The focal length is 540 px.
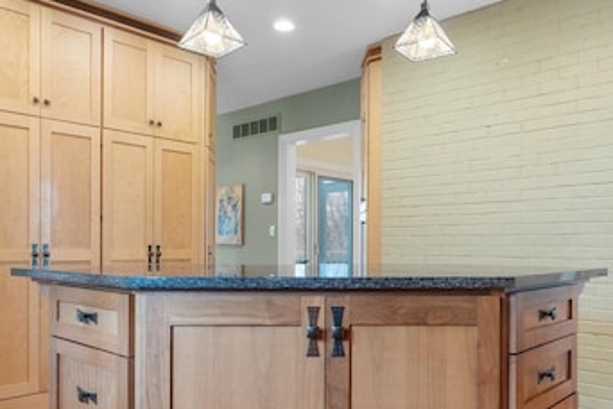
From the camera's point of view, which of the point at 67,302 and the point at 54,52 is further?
the point at 54,52

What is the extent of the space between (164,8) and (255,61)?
127cm

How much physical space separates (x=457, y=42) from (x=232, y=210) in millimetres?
3595

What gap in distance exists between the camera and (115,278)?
1.35 metres

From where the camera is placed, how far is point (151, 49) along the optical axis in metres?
4.06

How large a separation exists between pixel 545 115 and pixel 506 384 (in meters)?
2.45

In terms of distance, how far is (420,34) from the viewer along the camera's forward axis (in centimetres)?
230

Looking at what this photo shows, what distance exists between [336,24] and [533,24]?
139 cm

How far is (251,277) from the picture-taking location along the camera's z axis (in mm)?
1354

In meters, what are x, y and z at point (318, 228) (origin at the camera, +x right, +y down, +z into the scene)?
(0.18, 0.37, 7.73)

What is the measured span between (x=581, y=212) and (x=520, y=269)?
73.6 inches

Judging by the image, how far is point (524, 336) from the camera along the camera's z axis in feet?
4.77

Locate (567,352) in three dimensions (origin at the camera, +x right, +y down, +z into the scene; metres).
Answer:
(0.86, 0.49, 1.72)

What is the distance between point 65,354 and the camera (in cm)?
166

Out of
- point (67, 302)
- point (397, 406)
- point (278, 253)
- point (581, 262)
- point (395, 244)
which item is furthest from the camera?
point (278, 253)

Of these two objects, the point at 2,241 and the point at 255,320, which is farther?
the point at 2,241

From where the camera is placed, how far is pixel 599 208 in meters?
3.14

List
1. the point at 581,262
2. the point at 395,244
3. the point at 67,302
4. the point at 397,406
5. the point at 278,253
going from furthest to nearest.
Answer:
the point at 278,253, the point at 395,244, the point at 581,262, the point at 67,302, the point at 397,406

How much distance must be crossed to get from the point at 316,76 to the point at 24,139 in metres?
2.87

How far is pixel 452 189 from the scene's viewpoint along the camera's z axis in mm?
3825

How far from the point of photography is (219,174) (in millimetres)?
6906

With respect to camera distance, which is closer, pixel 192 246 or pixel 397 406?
pixel 397 406

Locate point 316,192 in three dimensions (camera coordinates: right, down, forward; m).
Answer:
(0.15, -0.14, 7.79)
